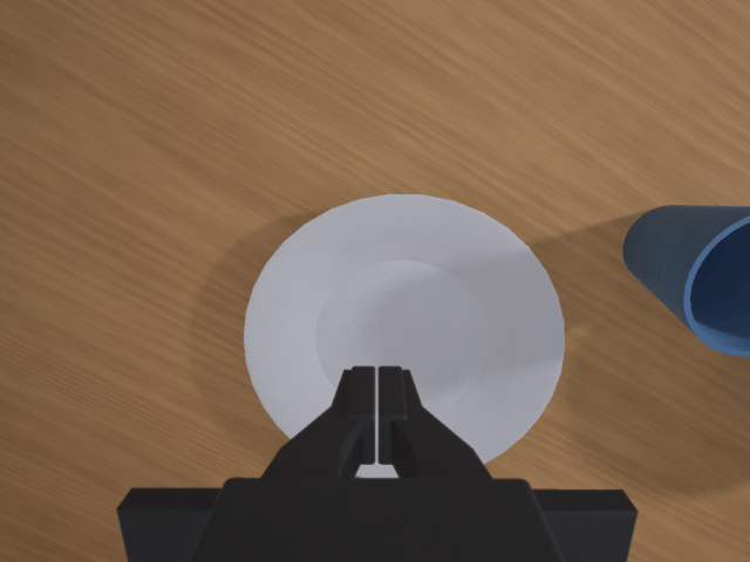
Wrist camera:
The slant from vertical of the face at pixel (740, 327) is 8 degrees.
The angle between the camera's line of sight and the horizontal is 71 degrees.
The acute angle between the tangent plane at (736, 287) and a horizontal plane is 82 degrees.
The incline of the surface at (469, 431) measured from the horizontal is 23 degrees.
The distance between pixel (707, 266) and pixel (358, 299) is 0.222 m.
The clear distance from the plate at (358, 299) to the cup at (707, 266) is 0.047 m.
